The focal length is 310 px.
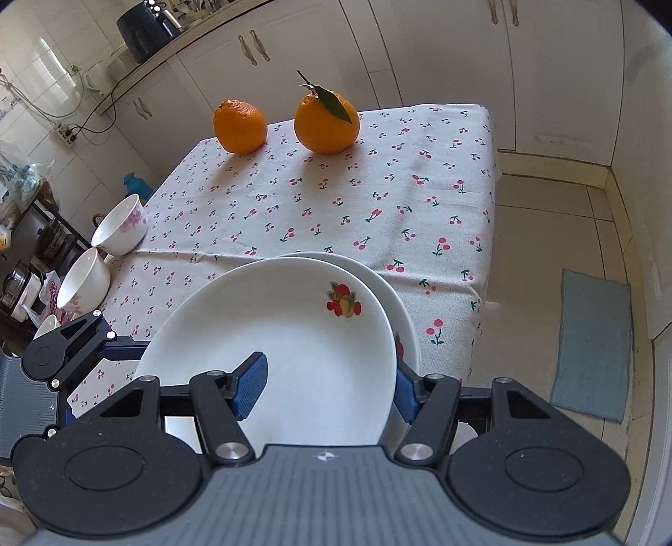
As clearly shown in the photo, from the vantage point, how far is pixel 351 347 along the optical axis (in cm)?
15.5

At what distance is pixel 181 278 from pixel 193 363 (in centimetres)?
18.0

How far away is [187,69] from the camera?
39.12 inches

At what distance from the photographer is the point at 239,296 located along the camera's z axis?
7.74 inches

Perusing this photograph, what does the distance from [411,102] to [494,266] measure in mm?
590

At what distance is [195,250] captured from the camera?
1.157ft

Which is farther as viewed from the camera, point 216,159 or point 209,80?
point 209,80

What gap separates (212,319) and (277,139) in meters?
0.353

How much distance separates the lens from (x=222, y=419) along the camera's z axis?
68 mm

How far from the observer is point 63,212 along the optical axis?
128.4 cm

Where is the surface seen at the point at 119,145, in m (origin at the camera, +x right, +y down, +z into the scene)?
(-1.289, -0.893, 1.492)

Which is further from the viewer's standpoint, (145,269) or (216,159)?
(216,159)

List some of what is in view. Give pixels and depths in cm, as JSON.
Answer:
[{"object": "plate", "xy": [277, 353], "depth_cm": 17.7}, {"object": "table", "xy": [378, 189], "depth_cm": 29.8}]

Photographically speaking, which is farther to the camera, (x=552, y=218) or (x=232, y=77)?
(x=232, y=77)

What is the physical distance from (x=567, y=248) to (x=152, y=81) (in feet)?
5.923

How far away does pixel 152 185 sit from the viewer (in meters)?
1.634

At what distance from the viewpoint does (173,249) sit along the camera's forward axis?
37.7cm

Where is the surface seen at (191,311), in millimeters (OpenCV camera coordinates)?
(-89, 15, 194)
